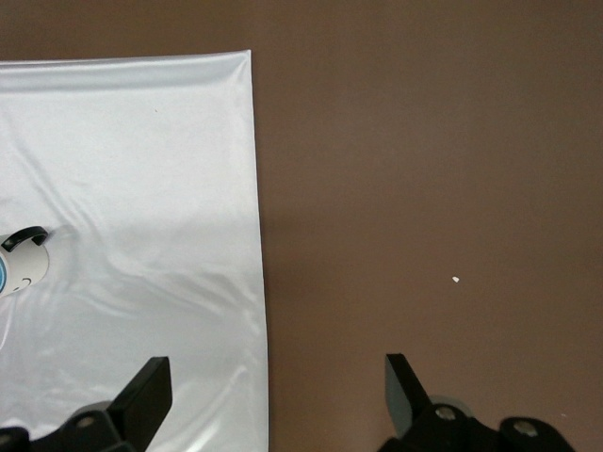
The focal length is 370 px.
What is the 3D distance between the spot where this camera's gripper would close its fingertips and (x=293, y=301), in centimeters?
42.5

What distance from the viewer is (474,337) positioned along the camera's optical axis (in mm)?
581

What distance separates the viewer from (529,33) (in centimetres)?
51.5

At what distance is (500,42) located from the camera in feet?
1.701

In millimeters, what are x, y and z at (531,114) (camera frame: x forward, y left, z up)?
(530, -335, 166)

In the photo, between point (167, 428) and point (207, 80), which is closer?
point (207, 80)

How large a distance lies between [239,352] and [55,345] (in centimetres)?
31.4

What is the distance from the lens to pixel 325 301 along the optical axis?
1.912 ft

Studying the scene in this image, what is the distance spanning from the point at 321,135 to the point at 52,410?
2.138 feet

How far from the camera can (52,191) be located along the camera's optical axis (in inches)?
22.51

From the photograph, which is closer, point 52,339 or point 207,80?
point 207,80

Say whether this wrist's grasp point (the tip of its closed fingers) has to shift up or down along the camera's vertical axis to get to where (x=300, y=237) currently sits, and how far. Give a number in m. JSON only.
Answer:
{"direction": "up", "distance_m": 0.044}

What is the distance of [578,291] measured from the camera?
0.564m

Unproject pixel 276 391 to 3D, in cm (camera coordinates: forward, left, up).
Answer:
(60.8, 4.6, -27.4)

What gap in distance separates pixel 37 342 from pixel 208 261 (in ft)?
1.086

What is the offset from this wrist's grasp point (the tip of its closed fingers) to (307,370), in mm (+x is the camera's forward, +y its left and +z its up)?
(437, -17, -177)

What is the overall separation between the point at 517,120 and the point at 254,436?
65.7 cm

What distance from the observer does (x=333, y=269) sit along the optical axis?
1.886 feet

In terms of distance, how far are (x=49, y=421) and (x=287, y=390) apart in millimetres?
419

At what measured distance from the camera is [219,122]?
0.550 metres

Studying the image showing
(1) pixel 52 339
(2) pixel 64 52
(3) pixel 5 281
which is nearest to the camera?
(3) pixel 5 281

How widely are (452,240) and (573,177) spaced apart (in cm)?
19.9

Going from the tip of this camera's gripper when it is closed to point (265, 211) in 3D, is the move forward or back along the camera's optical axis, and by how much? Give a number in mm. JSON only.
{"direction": "forward", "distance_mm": 402}

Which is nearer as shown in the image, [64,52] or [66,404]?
[64,52]

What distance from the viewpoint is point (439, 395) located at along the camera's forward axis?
1.960 ft

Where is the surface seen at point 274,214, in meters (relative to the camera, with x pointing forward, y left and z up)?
(0.566, 0.045, 0.021)

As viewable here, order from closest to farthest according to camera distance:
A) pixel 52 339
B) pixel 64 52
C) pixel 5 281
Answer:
pixel 5 281 → pixel 64 52 → pixel 52 339
